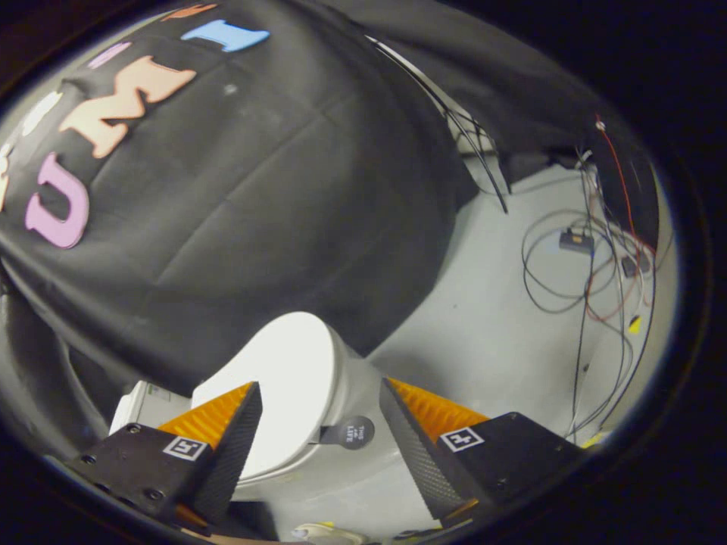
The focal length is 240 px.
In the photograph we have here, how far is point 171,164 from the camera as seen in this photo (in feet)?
1.041

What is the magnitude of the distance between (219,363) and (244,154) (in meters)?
0.574

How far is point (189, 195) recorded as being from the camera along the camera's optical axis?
1.173 feet

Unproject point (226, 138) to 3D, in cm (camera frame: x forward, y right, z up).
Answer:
(34.8, -25.2, 30.8)

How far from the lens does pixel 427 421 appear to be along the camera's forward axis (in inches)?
3.49

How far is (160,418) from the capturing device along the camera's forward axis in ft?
0.843

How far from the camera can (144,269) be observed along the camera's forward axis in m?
0.358

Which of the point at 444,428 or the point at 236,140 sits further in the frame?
the point at 236,140

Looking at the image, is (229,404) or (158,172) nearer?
(229,404)

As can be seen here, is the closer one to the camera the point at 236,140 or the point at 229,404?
the point at 229,404

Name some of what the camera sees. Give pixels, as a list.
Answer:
- grey floor (482, 325)
- small dark round tag (353, 434)

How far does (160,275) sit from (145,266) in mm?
42

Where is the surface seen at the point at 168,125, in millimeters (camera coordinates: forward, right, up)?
(275, -371, 355)

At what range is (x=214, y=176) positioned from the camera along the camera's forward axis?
14.45 inches

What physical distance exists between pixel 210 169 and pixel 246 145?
0.089 metres

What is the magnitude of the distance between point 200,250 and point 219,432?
45.0cm

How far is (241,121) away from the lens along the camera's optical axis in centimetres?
34.6

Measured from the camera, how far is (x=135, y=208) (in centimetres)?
31.0
